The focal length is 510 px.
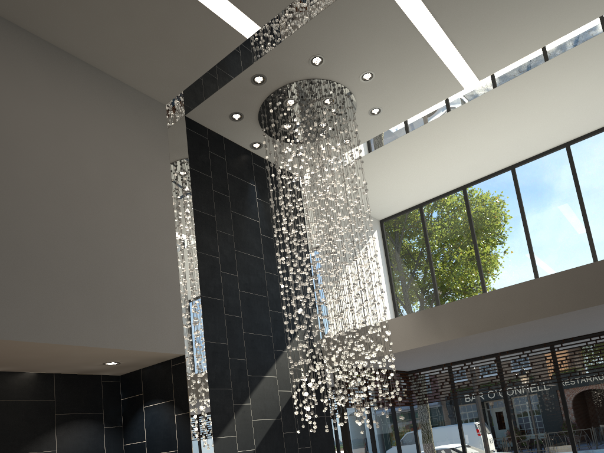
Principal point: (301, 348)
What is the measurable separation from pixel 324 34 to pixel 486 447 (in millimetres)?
6676

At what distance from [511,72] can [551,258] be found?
3.09 metres

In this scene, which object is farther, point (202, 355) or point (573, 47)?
point (573, 47)

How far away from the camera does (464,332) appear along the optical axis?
670cm

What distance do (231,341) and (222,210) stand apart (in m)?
1.77

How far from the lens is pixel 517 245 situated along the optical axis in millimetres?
8619

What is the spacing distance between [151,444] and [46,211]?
2739 millimetres

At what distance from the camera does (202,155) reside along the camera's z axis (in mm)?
6580

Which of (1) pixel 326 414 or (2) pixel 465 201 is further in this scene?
(2) pixel 465 201

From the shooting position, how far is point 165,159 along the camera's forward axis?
605cm

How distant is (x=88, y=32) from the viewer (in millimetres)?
5089

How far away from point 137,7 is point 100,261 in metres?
2.44

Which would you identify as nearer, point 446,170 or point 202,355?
point 202,355

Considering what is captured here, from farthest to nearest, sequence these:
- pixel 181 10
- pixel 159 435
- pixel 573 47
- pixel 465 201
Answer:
pixel 465 201
pixel 573 47
pixel 159 435
pixel 181 10

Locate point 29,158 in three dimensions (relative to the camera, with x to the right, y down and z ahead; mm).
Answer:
(-2524, -1765, 4716)

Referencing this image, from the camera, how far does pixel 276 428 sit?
657 centimetres

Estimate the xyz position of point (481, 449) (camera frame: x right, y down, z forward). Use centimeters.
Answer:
(309, 174, 874)

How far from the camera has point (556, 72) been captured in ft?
21.4

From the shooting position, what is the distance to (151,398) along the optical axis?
598 centimetres

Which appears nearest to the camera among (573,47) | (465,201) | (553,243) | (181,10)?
(181,10)

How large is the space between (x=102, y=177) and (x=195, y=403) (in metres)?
2.58

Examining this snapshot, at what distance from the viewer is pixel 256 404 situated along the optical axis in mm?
6374

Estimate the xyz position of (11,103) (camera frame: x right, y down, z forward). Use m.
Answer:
(-2.68, -2.26, 4.69)
